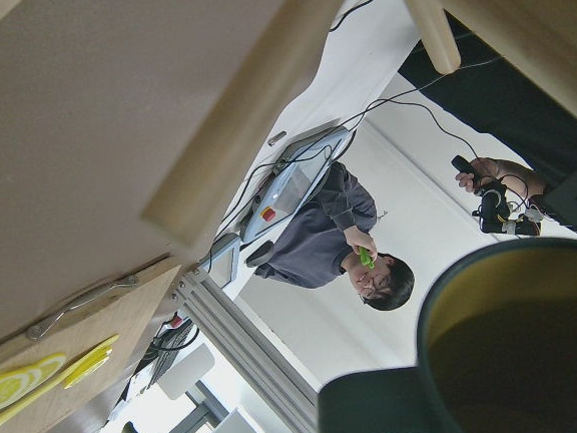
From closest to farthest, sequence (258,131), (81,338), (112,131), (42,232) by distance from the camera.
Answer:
(258,131) < (112,131) < (42,232) < (81,338)

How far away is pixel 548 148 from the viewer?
119.3 cm

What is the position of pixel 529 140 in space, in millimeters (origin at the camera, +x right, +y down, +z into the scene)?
(635, -199, 1215)

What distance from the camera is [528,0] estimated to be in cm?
8.4

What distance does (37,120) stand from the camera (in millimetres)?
247

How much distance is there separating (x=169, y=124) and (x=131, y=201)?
0.266 feet

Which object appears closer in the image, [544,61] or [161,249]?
[544,61]

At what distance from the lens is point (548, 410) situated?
156 millimetres

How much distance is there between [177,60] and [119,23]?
0.190ft

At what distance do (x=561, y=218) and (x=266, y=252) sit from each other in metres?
0.796

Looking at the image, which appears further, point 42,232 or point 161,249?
point 161,249

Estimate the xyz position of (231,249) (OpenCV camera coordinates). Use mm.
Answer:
(-125, 72, 1034)

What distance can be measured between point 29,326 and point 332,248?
1346mm

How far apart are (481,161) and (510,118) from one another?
0.439 ft

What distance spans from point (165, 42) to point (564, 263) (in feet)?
0.781

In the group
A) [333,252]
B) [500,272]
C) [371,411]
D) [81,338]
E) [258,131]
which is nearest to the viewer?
[258,131]

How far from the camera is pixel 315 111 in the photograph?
34.37 inches

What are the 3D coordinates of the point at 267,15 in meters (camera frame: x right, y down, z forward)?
(-0.014, -0.142, 0.332)

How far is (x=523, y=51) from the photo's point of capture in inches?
3.53

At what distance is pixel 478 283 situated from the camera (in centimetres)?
13.5

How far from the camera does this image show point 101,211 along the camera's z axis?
362 mm

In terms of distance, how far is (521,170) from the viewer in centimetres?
130.2

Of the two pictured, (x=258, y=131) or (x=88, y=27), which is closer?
(x=258, y=131)
